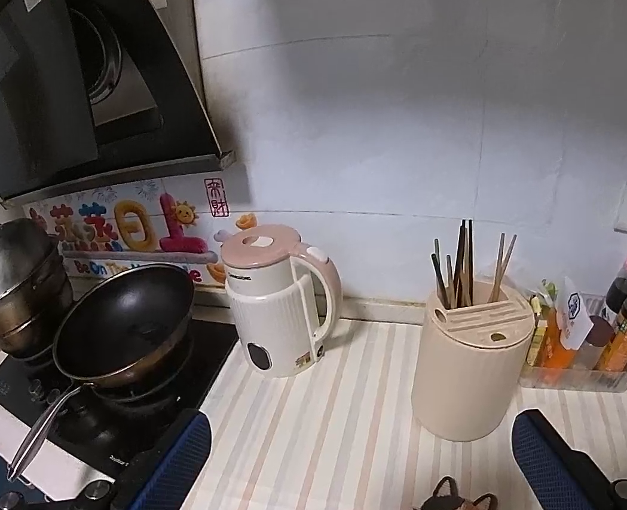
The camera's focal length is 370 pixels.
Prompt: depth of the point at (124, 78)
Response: 45.0 cm

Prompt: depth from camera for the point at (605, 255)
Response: 47.4 cm

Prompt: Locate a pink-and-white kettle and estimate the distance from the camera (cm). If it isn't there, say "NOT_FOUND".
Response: (281, 308), 52.1 cm

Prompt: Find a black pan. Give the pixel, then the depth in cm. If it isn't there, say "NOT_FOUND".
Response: (126, 319), 64.6 cm

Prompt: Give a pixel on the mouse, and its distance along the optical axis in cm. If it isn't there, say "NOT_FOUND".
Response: NOT_FOUND

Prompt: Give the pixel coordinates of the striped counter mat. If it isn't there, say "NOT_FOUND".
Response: (320, 436)

